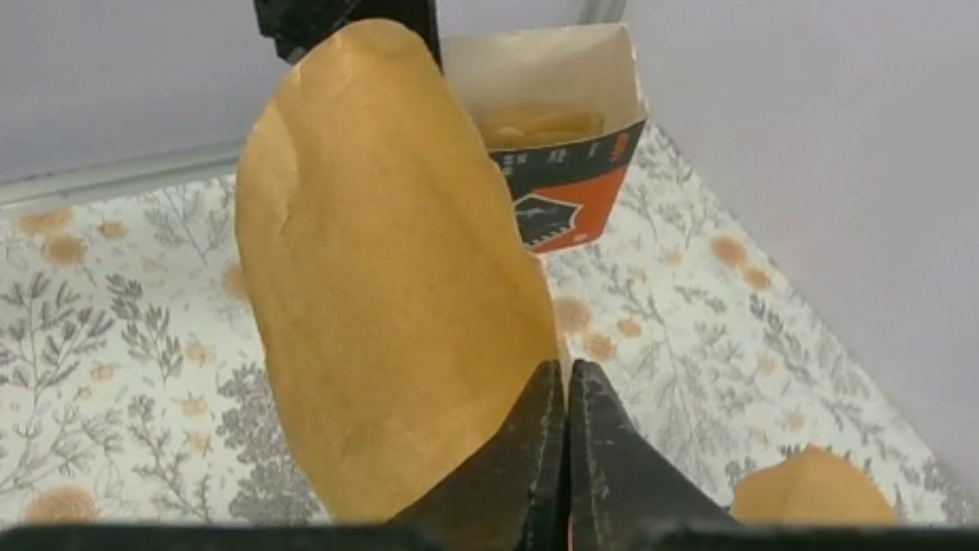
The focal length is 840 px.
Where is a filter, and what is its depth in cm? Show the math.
Pixel: (386, 269)
Edge pixels: (256, 319), (512, 212)
Apparent size = sqrt((512 - 256)**2 + (319 - 212)**2) = 277 px
Actual size ~ 5.0 cm
Distance = focal length * actual size / apparent size = 840 * 5.0 / 277 = 15.2 cm
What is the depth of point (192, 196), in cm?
70.6
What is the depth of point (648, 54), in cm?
92.4
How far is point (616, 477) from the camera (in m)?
0.093
